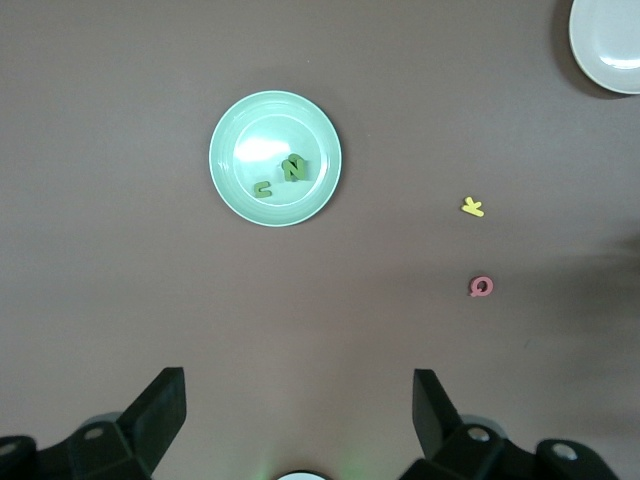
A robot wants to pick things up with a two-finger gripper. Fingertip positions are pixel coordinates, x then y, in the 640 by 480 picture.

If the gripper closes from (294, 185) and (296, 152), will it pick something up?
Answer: Yes

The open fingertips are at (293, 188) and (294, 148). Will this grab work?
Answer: Yes

